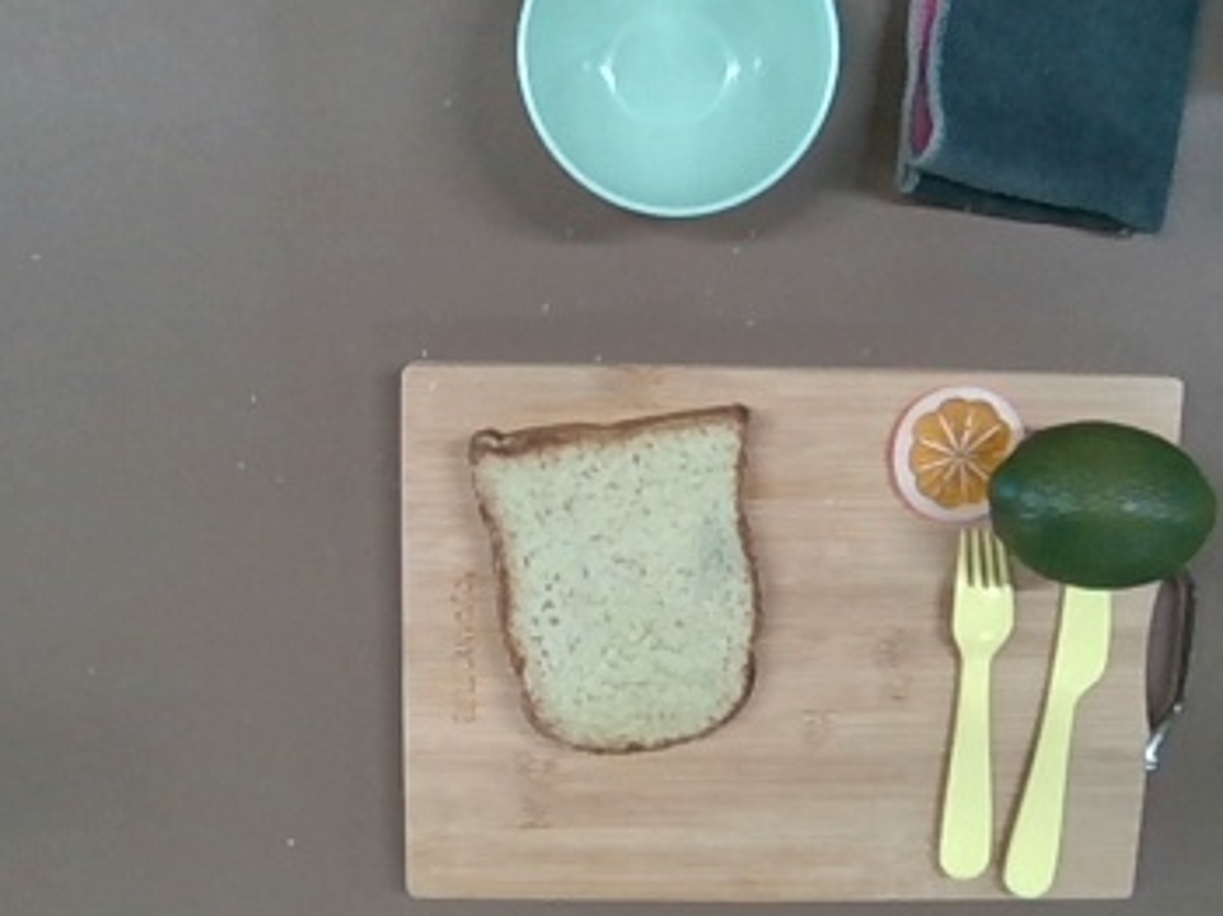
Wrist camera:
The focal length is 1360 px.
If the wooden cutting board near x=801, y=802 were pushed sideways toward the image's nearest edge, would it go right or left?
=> Right
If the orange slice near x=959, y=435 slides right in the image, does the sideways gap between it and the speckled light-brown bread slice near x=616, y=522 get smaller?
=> No
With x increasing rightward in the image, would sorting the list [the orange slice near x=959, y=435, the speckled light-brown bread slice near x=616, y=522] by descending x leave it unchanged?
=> Yes
